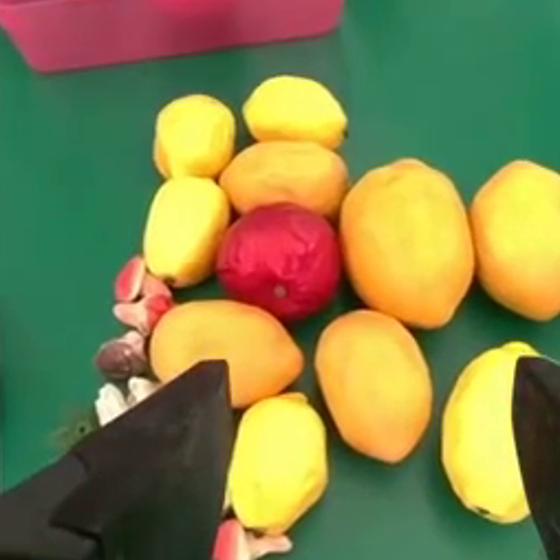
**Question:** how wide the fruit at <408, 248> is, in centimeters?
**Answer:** 7 centimeters

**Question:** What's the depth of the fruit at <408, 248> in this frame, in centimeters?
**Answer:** 39 centimeters

